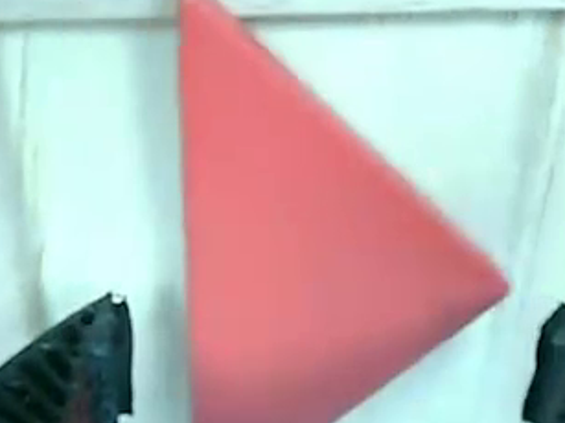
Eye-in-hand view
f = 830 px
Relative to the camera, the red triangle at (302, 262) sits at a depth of 4.9 in.
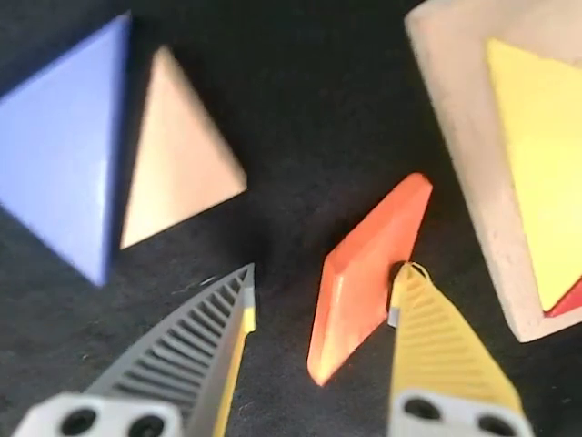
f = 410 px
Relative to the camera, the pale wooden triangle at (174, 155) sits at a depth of 3.4 in.
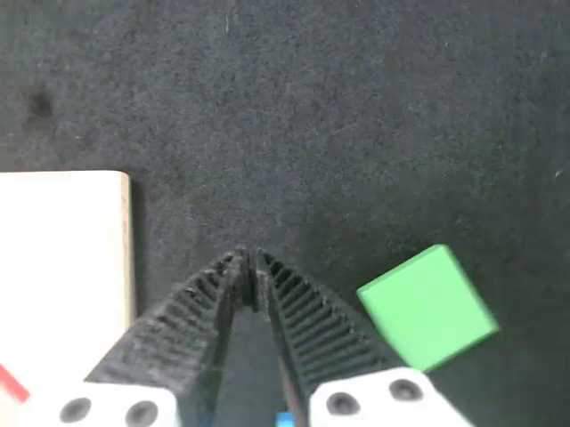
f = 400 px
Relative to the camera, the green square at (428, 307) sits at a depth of 5.7 in.
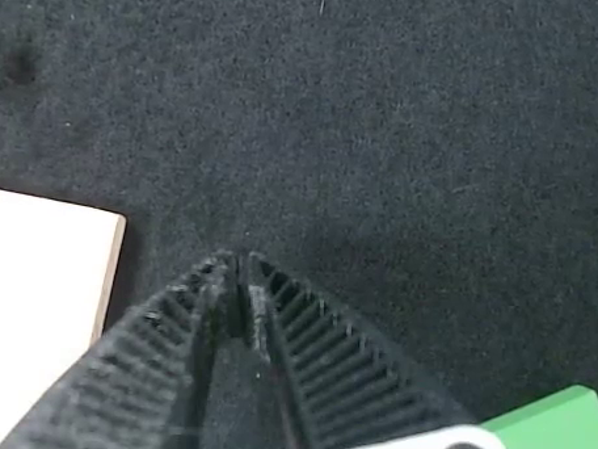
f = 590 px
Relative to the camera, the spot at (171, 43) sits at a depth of 6.1 in.
